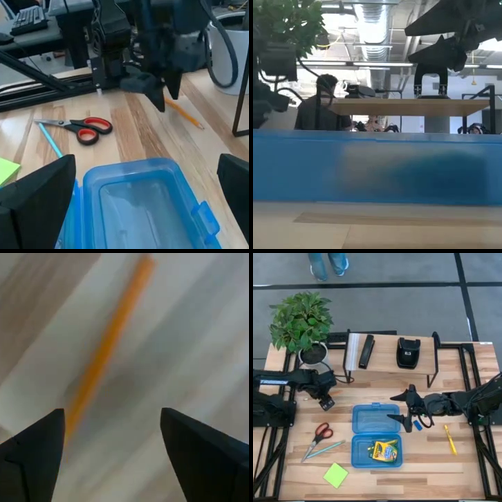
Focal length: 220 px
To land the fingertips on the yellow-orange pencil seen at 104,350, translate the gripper 4 mm left, 29 mm up and 21 mm forward.
